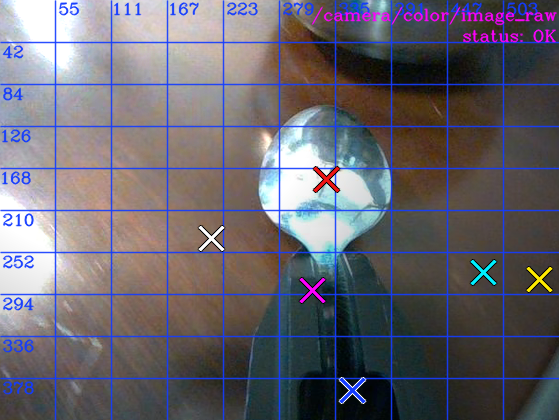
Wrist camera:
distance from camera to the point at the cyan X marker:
4.7 in
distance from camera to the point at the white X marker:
5.0 in
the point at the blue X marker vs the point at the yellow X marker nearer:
the point at the blue X marker
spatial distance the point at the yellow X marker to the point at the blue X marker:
3.3 in
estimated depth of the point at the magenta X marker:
3.2 in
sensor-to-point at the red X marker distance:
4.2 in
